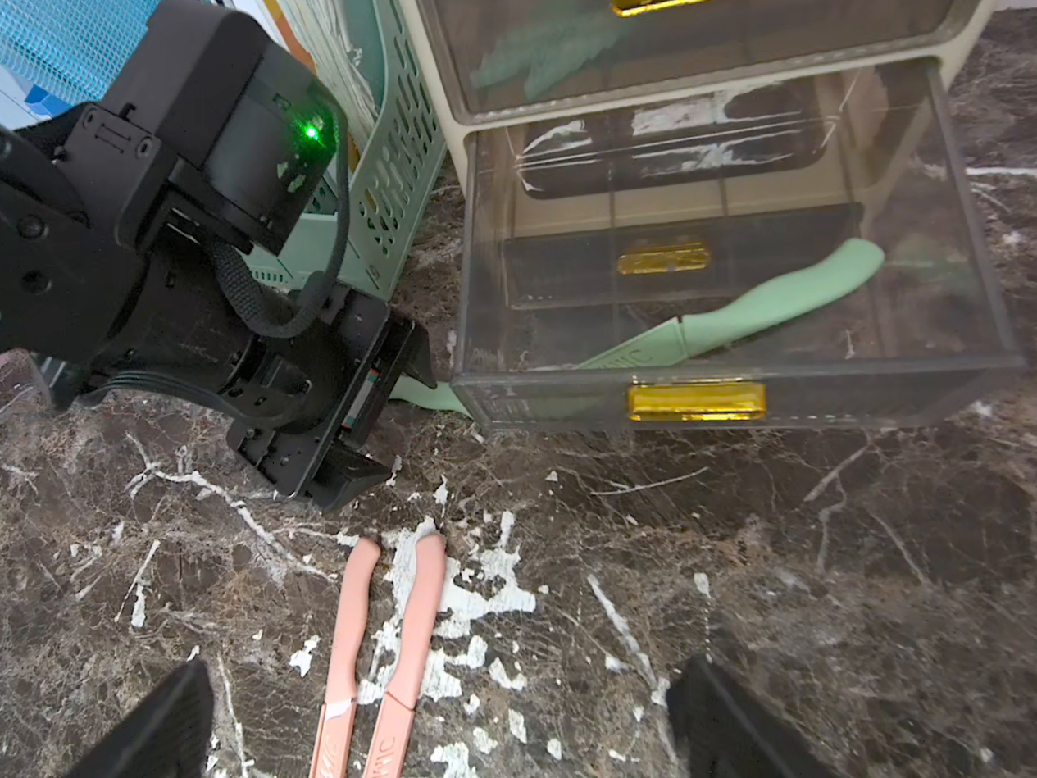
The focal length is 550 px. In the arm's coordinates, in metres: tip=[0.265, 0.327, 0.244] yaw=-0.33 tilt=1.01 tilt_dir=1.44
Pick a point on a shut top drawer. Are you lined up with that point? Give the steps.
Shut top drawer: pixel (544, 52)
Spot straight below the gripper: (577, 712)
Gap right in the image ≈ 0.031 m (measured parallel to the ground, though from here the point appears left of the landing spot)
Gap up in the image ≈ 0.212 m
Image right, in the arm's axes = (cos(yaw), sin(yaw)) = (cos(-0.33), sin(-0.33)) = (0.946, -0.324)
Image up, in the arm's axes = (-sin(yaw), cos(yaw)) = (0.324, 0.946)
Move = gap right · image right + gap up · image up = 0.031 · (0.946, -0.324) + 0.212 · (0.324, 0.946) = (0.098, 0.191) m
Goal = tip + move = (0.265, 0.327) + (0.098, 0.191) = (0.363, 0.518) m
Distance to move = √(0.098² + 0.191²) = 0.215 m
Lined up (within 0.02 m)? 0.215 ≥ 0.02, so no
